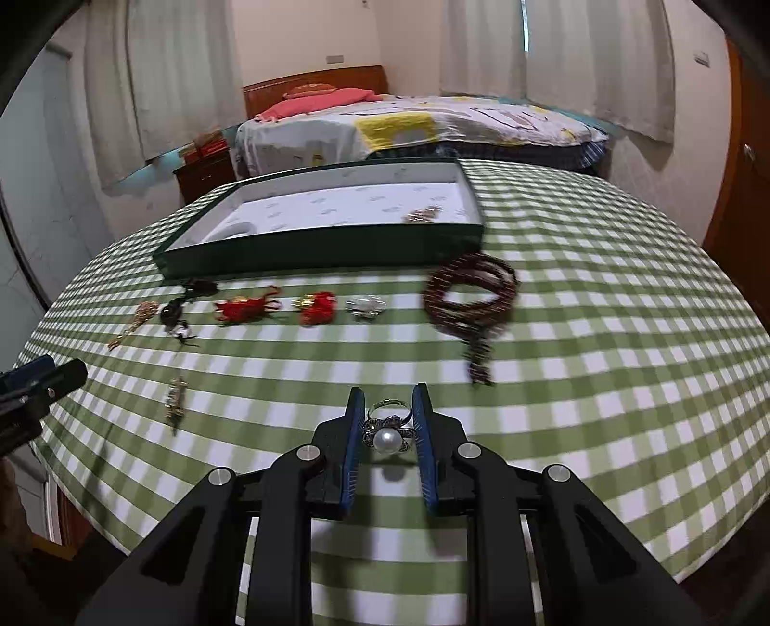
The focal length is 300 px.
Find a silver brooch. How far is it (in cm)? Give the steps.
Pixel: (367, 305)
Opposite edges: (345, 307), (385, 307)
Apparent size = 385 - 345 = 40 px
True size: about 2.6 cm
Depth = focal length * true size / apparent size = 300 * 2.6 / 40 = 19.5 cm
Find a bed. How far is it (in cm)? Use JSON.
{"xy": [409, 125], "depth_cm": 59.3}
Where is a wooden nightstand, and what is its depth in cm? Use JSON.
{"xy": [202, 174], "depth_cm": 164.6}
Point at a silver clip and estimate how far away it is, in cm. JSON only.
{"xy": [174, 402], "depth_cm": 14.0}
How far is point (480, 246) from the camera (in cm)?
20.1
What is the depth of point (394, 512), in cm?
10.2
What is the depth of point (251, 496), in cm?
6.2
